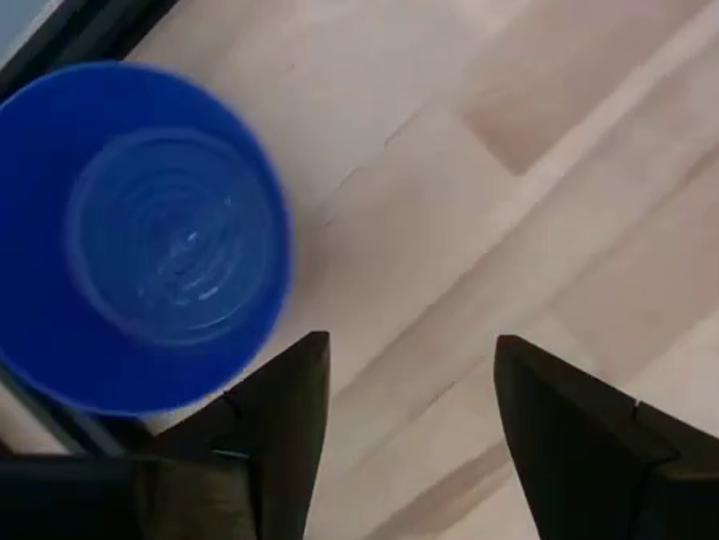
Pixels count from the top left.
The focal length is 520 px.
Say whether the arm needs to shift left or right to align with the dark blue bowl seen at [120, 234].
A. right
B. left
B.
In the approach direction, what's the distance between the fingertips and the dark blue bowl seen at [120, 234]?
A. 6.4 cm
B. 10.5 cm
B.
